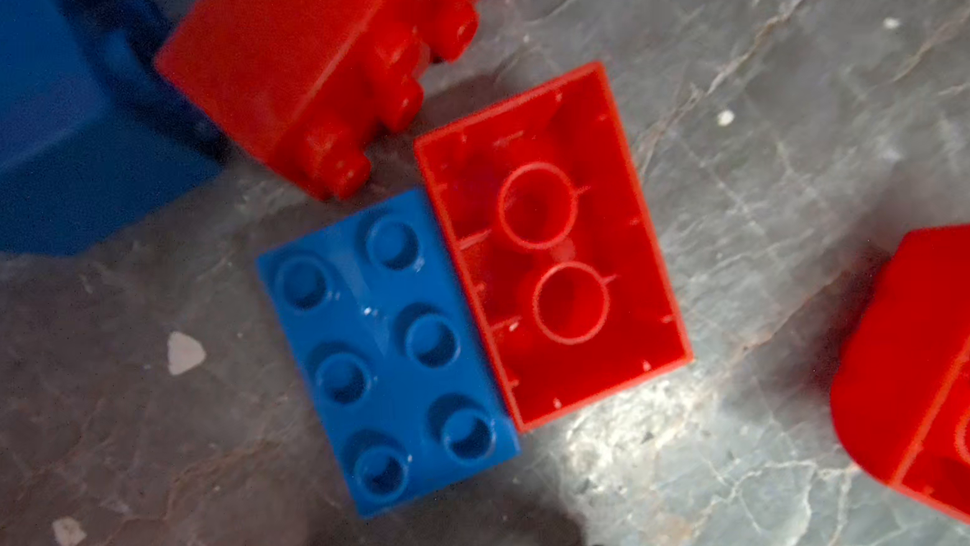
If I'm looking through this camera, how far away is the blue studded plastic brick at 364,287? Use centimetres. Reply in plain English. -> The depth of the blue studded plastic brick at 364,287 is 7.1 cm.
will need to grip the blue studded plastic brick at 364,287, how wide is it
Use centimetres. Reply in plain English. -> Width-wise, the blue studded plastic brick at 364,287 comes in at 2.9 cm.
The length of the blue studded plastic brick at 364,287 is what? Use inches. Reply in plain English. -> Tip to tip, the blue studded plastic brick at 364,287 measures about 1.8 in.
